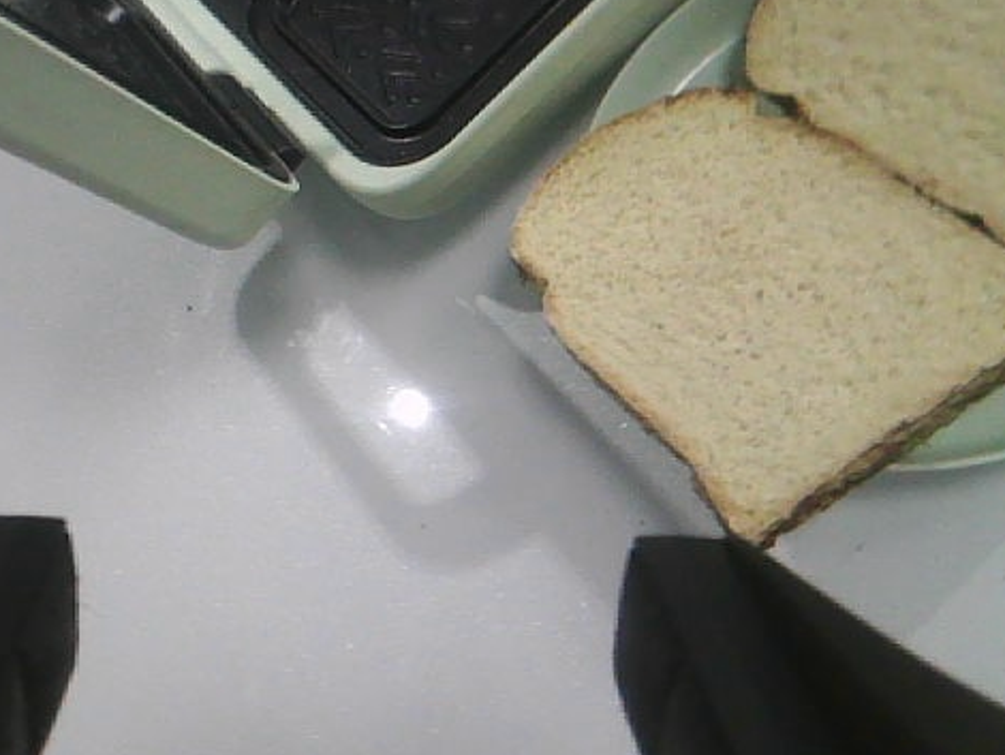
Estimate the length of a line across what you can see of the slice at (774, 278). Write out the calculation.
Real size ~ 13.2 cm
Opposite edges: (629, 117), (919, 439)
Size in pixels = sqrt((919 - 629)**2 + (439 - 117)**2) = 433 px
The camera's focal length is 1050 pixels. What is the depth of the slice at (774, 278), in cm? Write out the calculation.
Depth = focal length * real size / size in pixels = 1050 * 13.2 / 433 = 32.0 cm
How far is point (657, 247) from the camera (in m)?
0.321
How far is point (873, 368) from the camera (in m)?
0.281
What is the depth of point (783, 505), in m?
0.270
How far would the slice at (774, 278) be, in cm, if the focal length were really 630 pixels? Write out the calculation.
Depth = focal length * real size / size in pixels = 630 * 13.2 / 433 = 19.2 cm
